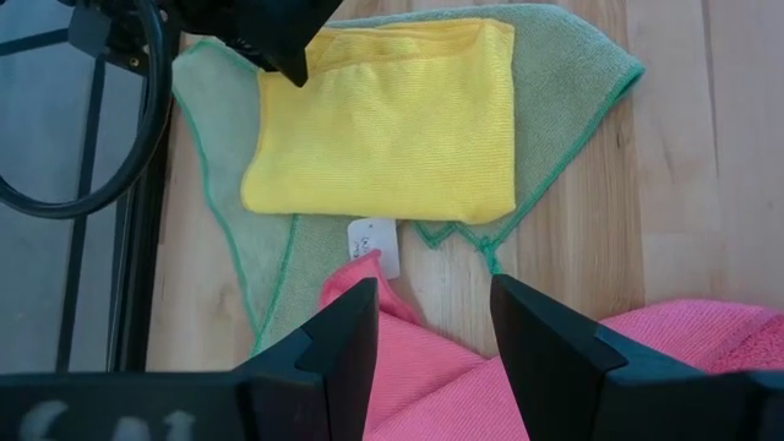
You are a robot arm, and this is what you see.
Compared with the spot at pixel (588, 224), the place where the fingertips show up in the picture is lower.
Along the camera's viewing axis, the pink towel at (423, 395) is 28 centimetres out.
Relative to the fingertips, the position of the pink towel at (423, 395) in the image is lower.
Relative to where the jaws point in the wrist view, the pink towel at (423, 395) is 15 centimetres down.
